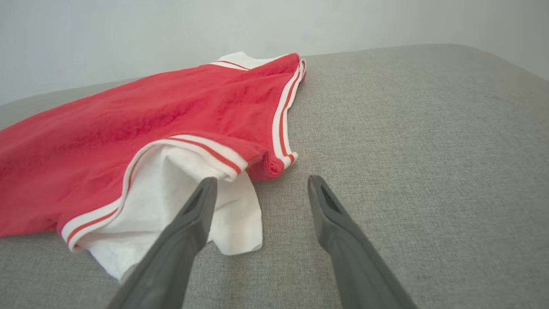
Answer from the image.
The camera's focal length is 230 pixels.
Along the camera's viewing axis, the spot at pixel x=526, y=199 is 146 millimetres out.
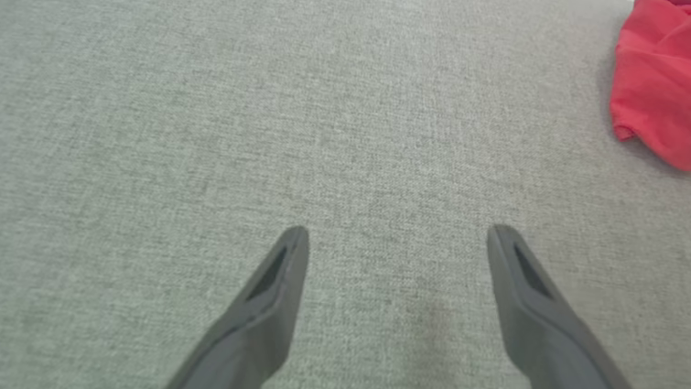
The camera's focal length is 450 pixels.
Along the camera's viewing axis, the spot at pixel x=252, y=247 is 144 millimetres out.
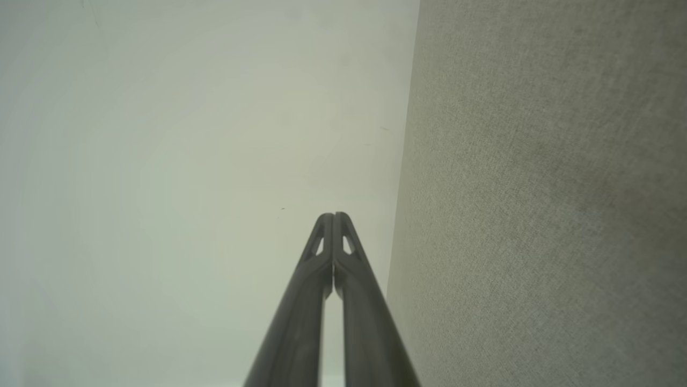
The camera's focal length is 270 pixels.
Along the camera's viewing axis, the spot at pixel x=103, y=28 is 405 millimetres out.
